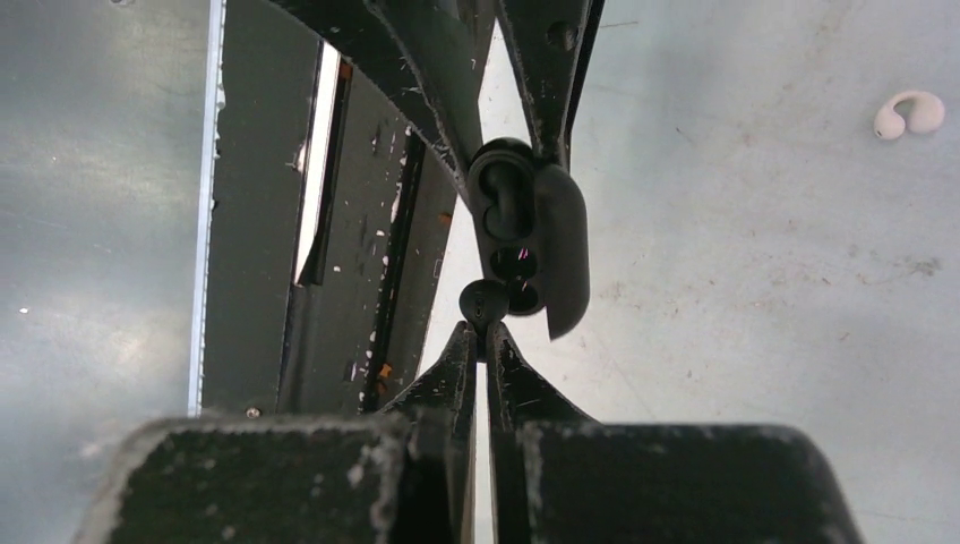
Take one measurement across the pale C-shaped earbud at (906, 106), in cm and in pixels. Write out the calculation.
Actual span ~ 2.1 cm
Edge pixels: (903, 91), (911, 132)
Span in the image = sqrt((911 - 903)**2 + (132 - 91)**2) = 42 px
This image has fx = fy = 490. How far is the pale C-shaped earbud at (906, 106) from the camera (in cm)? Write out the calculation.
Distance = focal length * actual span / span in the image = 490 * 2.1 / 42 = 24.5 cm
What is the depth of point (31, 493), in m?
0.404
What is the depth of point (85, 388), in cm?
36.6
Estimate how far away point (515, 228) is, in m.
0.161
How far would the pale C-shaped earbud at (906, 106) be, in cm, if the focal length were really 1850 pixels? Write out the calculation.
Distance = focal length * actual span / span in the image = 1850 * 2.1 / 42 = 92.5 cm
